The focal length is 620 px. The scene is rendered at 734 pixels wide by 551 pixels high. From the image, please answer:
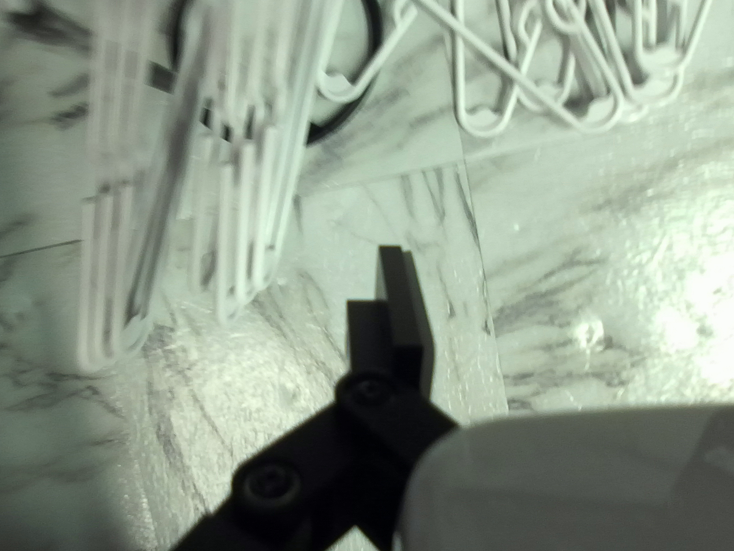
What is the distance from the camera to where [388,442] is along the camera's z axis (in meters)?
0.098

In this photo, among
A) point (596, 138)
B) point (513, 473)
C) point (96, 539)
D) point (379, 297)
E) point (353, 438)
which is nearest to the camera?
point (513, 473)

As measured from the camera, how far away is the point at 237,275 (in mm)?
499

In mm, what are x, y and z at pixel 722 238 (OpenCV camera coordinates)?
(246, -25, 458)

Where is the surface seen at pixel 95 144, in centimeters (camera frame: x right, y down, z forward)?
(-21.8, -10.5, 49.8)

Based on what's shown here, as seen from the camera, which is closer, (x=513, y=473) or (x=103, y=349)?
(x=513, y=473)

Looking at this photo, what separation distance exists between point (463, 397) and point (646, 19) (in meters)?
0.294

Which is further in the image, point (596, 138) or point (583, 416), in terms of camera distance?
point (596, 138)

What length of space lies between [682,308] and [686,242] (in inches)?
1.83

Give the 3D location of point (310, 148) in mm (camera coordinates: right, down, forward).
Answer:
(-44, -97, 484)

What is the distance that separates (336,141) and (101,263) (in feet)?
0.708

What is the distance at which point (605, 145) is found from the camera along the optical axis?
0.460 meters

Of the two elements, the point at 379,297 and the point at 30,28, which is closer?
the point at 379,297

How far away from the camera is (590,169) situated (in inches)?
18.24

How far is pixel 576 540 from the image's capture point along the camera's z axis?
70mm

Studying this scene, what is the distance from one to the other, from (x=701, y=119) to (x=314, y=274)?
0.962 feet

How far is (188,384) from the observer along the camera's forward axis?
20.14 inches

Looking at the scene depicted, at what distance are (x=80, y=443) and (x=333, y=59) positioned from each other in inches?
14.88

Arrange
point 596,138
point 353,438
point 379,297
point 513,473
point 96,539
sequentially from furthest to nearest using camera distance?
point 96,539, point 596,138, point 379,297, point 353,438, point 513,473

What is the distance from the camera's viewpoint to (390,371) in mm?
113

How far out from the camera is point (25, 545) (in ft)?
1.765

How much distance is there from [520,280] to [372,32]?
213mm

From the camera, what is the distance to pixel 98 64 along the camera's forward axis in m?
0.491
